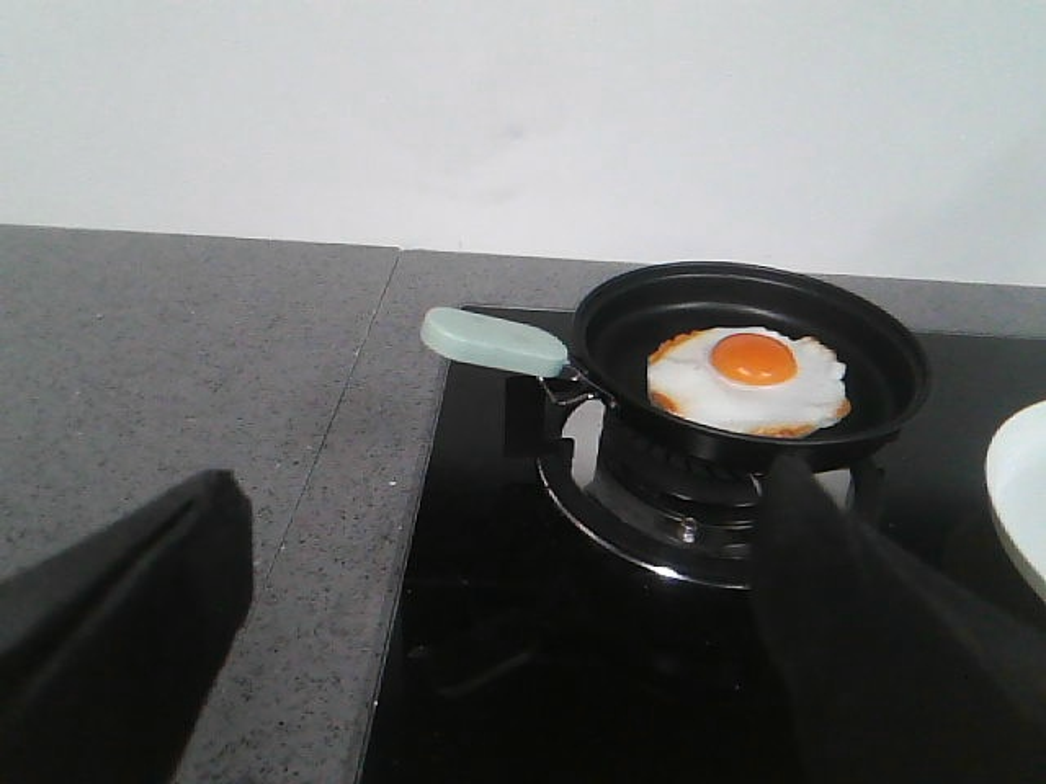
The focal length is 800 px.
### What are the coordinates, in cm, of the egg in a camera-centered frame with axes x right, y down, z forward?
(10.1, 1.1, 37.8)

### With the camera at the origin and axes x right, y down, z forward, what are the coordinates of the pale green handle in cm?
(-2.0, -0.7, 32.2)

